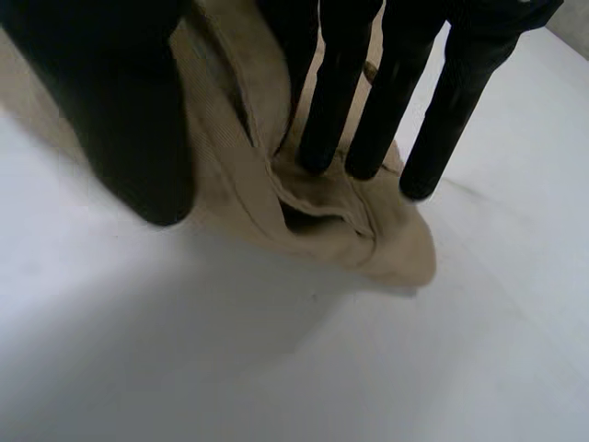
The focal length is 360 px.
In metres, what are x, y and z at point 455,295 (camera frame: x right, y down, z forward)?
(0.080, 0.038, 0.176)

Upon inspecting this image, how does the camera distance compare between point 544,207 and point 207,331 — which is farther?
point 544,207

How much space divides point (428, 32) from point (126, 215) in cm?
12.4

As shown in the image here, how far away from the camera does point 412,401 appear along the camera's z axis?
0.141 m

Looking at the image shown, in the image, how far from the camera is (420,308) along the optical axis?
0.541ft

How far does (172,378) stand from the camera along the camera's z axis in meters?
0.119

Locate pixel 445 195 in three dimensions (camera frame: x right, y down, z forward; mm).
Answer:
(93, -13, 219)

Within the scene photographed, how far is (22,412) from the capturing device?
0.104m

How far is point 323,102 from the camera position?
134 mm

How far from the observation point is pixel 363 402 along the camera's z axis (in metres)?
0.134

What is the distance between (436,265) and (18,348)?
17.4 centimetres

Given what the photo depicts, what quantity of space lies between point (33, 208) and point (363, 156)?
0.126m

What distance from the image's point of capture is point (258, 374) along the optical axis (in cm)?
12.8

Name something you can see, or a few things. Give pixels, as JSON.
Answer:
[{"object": "cloth", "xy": [277, 184]}]

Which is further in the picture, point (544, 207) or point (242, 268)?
point (544, 207)

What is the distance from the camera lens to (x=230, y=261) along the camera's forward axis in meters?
0.146

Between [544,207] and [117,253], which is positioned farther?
[544,207]
